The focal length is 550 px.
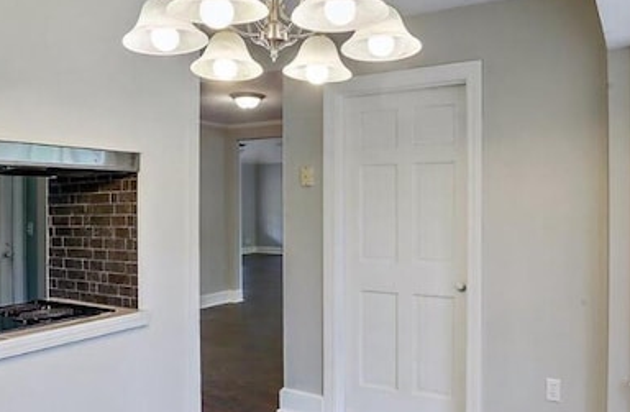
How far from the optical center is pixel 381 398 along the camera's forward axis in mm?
3271

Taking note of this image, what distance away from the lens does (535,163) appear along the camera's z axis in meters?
2.71

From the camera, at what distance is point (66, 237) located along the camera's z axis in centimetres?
251

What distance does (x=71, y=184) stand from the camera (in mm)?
2463

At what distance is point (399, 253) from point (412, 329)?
1.44 ft

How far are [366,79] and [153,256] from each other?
159 cm

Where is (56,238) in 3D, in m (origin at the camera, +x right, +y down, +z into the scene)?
(-1.15, 0.15, 2.54)

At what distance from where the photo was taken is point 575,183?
2.61 meters

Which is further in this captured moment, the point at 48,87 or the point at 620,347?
the point at 620,347

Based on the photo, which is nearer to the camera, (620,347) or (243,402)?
(620,347)

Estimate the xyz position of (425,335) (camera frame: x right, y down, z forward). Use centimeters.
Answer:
(64, 74, 313)

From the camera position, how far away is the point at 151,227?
2289mm

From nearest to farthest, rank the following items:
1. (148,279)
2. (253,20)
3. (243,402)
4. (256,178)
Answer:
(253,20) → (148,279) → (243,402) → (256,178)

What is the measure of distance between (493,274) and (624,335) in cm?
66

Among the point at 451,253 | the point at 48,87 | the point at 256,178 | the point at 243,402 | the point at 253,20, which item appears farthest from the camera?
the point at 256,178

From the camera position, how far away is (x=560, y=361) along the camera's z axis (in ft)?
8.76

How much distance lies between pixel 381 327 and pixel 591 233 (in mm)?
1301

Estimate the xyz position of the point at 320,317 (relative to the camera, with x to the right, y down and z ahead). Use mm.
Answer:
(41, 676, 3361)

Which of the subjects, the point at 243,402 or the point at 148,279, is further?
the point at 243,402

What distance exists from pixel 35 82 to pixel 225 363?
317 centimetres

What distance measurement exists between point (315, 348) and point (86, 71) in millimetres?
2086

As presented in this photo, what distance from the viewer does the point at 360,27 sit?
1.34 m

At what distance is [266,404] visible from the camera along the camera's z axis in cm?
364
